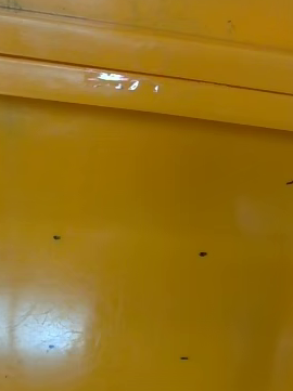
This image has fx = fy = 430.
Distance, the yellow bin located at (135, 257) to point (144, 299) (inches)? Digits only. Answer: 1.3
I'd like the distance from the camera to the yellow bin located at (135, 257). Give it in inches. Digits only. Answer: 10.9
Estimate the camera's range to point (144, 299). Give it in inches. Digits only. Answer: 11.4
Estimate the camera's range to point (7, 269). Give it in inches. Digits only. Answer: 10.9
